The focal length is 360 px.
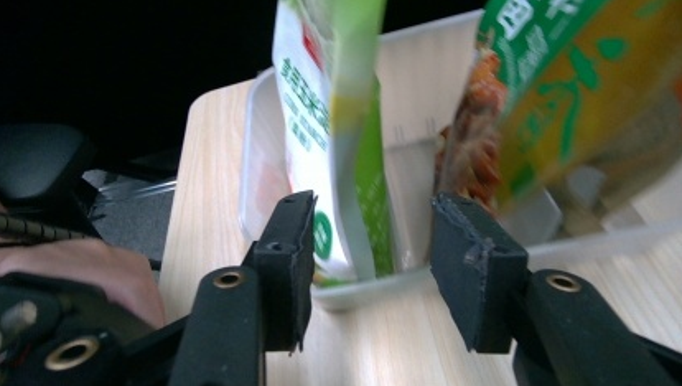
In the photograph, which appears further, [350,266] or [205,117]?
[205,117]

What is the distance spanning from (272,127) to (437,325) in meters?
0.159

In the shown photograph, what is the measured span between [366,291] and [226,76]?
0.911 meters

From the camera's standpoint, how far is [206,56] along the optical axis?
0.908 metres

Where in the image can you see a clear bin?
(417, 51)

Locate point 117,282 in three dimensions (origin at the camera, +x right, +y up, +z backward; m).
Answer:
(-0.098, -0.039, -0.155)

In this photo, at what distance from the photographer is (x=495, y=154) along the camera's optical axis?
18.3 centimetres

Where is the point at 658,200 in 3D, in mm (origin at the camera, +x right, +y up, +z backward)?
(202, -5, -228)

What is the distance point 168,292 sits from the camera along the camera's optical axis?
0.863 ft

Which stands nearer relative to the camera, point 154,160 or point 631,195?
point 631,195

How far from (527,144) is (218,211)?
233 millimetres

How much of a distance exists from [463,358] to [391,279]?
68 mm

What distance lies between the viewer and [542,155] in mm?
167

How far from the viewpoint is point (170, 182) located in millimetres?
1274

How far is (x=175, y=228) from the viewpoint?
0.974 feet

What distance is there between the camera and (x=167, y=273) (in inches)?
10.74

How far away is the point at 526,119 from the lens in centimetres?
16.8
